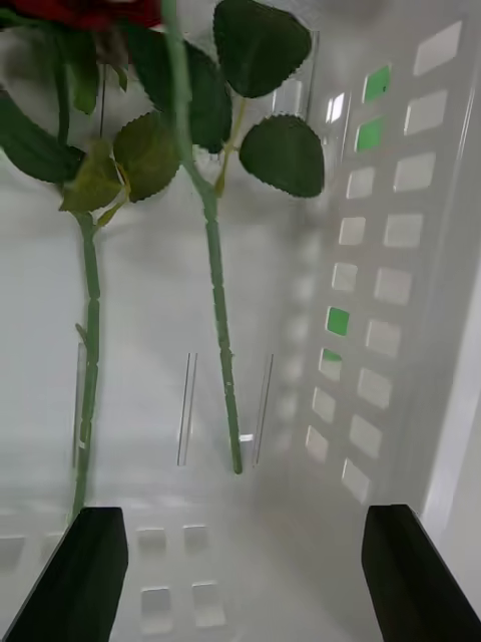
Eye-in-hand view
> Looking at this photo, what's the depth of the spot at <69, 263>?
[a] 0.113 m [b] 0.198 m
b
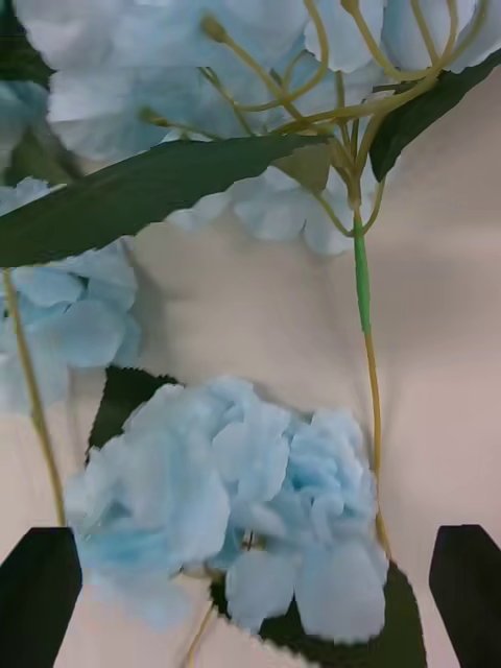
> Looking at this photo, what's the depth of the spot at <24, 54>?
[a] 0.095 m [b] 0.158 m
b
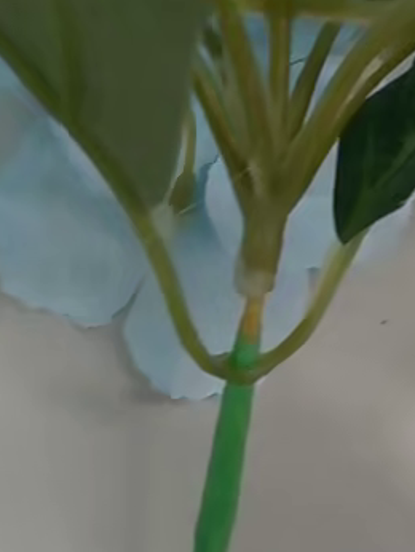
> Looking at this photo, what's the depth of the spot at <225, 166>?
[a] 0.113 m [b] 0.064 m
a
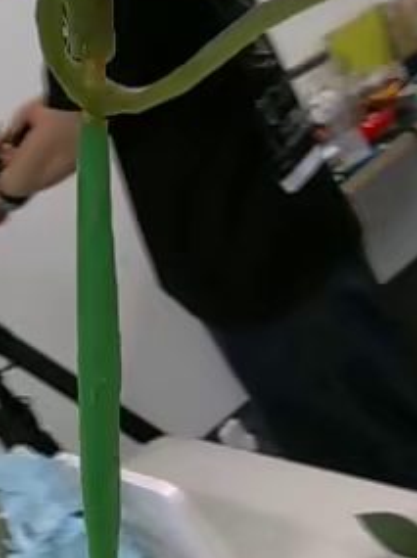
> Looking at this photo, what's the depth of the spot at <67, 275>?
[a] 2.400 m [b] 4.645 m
a
